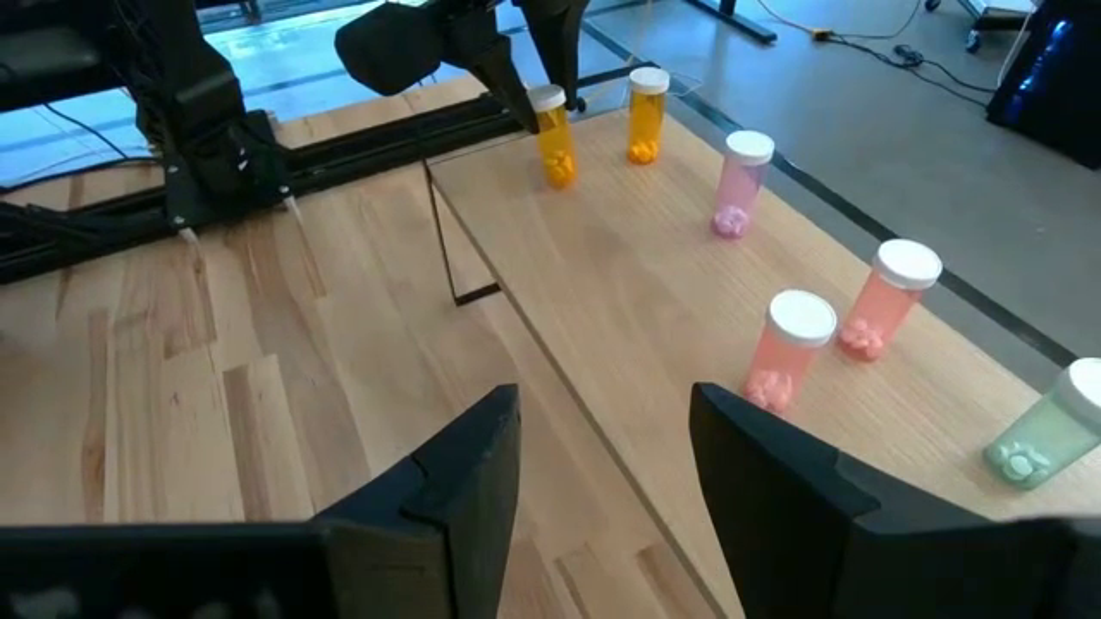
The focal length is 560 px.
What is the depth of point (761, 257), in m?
0.34
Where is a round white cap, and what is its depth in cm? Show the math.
Position in the image: (800, 312)
Edge pixels: (770, 302), (831, 333)
Size in the image = sqrt((831 - 770)^2 + (333 - 302)^2) = 68 px
Real size: about 2.6 cm
Depth = focal length * real size / size in the image = 560 * 2.6 / 68 = 21.4 cm
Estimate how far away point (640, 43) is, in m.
2.84
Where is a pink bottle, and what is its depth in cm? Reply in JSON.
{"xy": [907, 265], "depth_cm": 24.4}
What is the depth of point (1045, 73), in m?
2.07
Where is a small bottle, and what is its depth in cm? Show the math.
Position in the image: (750, 147)
Edge pixels: (733, 237), (753, 131)
Size in the image = sqrt((753 - 733)^2 + (237 - 131)^2) = 108 px
Real size: about 6.5 cm
Depth = focal length * real size / size in the image = 560 * 6.5 / 108 = 33.7 cm
